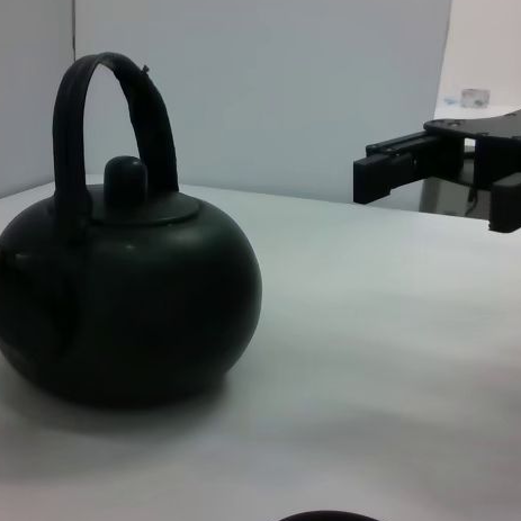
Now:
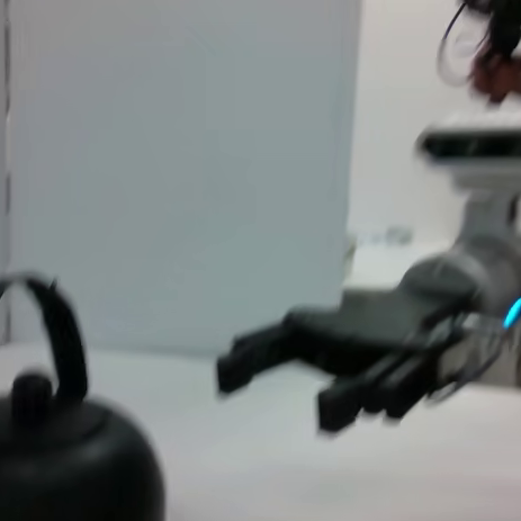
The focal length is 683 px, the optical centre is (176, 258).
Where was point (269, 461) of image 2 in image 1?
[351, 284]
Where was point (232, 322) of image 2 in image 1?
[308, 159]
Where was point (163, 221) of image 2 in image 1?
[240, 46]
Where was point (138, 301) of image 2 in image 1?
[210, 135]
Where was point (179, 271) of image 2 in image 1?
[254, 103]
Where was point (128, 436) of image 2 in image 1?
[224, 225]
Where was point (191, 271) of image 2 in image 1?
[268, 103]
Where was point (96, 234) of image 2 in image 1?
[167, 61]
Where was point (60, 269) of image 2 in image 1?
hidden
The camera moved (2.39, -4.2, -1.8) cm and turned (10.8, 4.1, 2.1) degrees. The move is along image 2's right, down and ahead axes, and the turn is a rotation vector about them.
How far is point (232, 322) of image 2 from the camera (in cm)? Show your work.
In image 1: (308, 159)
Lens distortion: small
Corrected for the turn = (308, 159) rotated by (-10.8, -4.1, -2.1) degrees = (255, 285)
Parallax in y = 285 - 322 = -37 px
Pixels from centre = 285 - 258 = 27 px
Depth = (focal length × move down - pixels from centre × move ahead) / parallax = (683 × (-4.2) - 27 × (-1.8)) / (-37) = (-2868.6 - (-48.6)) / (-37) = -2820 / (-37) = 76.2 cm
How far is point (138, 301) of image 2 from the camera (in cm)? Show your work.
In image 1: (210, 135)
Lens distortion: small
Corrected for the turn = (210, 135) rotated by (-10.8, -4.1, -2.1) degrees = (159, 265)
Parallax in y = 265 - 301 = -36 px
Pixels from centre = 265 - 258 = 7 px
Depth = (focal length × move down - pixels from centre × move ahead) / parallax = (683 × (-4.2) - 7 × (-1.8)) / (-36) = (-2868.6 - (-12.6)) / (-36) = -2856 / (-36) = 79.3 cm
